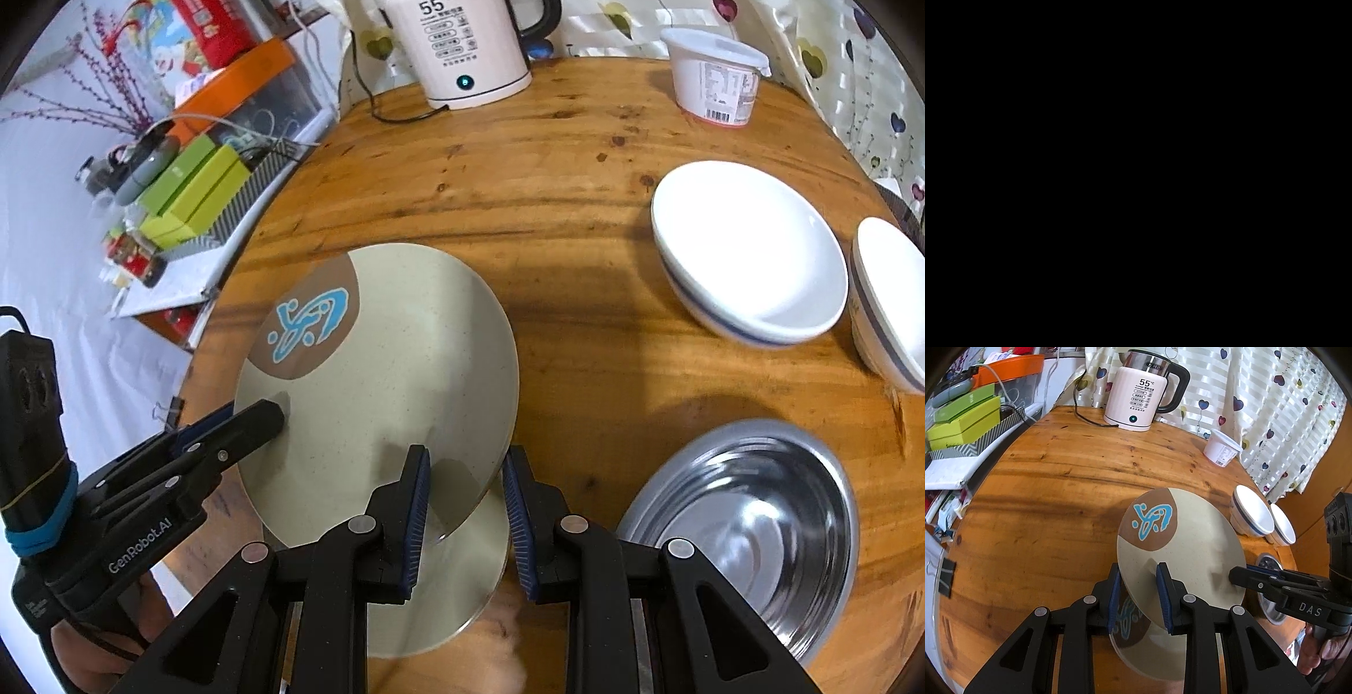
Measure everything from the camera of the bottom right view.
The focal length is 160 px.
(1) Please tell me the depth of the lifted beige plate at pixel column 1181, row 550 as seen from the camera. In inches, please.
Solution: Roughly 5.9 in.
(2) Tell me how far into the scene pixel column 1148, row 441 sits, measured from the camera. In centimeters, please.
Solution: Roughly 38.4 cm.
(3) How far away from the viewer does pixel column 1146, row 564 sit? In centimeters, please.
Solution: It's about 12.6 cm away.
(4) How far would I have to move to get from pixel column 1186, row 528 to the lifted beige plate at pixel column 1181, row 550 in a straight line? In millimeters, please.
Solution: 25 mm or so.
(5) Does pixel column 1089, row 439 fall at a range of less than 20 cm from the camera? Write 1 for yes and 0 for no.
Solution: 0
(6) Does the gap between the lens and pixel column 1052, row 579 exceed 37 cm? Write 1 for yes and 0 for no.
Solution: 0
